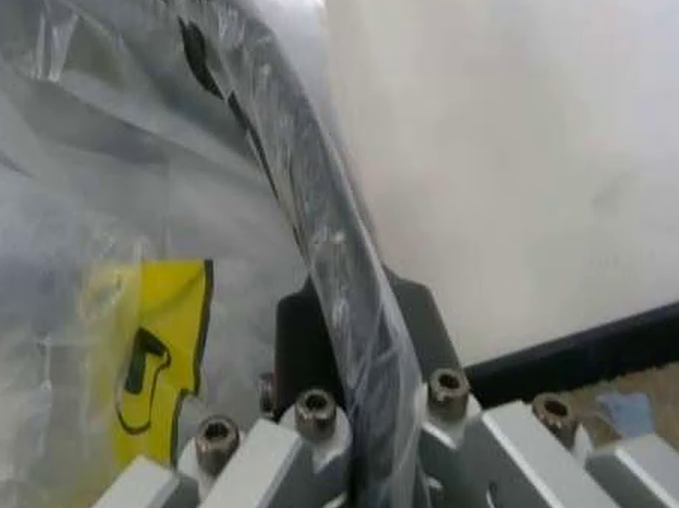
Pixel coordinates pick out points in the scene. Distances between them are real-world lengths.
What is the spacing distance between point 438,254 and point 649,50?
0.189 meters

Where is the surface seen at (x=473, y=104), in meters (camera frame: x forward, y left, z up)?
(0.392, -0.102, 0.086)

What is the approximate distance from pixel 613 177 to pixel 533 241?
2.80 inches

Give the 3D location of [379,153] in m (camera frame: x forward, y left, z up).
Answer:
(0.400, -0.031, 0.060)

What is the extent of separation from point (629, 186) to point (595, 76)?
0.086m

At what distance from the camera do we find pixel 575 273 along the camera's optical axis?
461mm

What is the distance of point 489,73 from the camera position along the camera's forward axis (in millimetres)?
383

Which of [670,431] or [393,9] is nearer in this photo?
[393,9]

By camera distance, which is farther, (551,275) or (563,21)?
(551,275)

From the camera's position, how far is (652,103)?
0.404 m

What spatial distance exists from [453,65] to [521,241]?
13.9 centimetres

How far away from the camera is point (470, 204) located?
0.426 m

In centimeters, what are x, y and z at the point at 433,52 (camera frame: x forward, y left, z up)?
(37.3, -6.8, 11.1)

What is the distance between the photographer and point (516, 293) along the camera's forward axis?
1.528ft

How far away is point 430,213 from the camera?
0.426 meters

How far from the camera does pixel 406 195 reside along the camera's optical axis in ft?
1.369

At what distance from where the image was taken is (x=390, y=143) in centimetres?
39.8

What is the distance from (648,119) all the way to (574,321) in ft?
0.487

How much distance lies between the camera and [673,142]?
1.374ft

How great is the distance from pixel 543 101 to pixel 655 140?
3.88 inches
